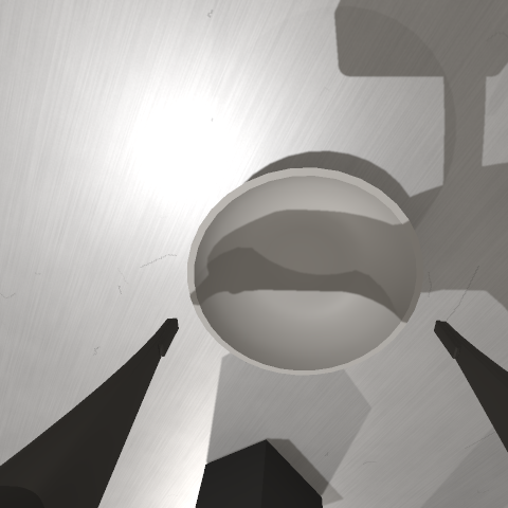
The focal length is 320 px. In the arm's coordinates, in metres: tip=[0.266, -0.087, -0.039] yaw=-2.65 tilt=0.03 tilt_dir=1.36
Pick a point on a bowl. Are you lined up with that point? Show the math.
Bowl: pixel (305, 271)
Spot straight below the gripper: (304, 280)
Error right in the image ~ 0.001 m
Error up in the image ~ 0.005 m
Image right, in the arm's axes = (cos(yaw), sin(yaw)) = (cos(-2.65), sin(-2.65)) = (-0.882, -0.472)
Image up, in the arm's axes = (-sin(yaw), cos(yaw)) = (0.472, -0.882)
Move = error right * image right + error up * image up = 0.001 * (-0.882, -0.472) + 0.005 * (0.472, -0.882) = (0.001, -0.005) m
New position = tip + move = (0.266, -0.087) + (0.001, -0.005) = (0.267, -0.092) m
Distance to move = sqrt(0.001**2 + (-0.005)**2) = 0.005 m
Lined up (within 0.02 m)? 0.005 < 0.02, so yes
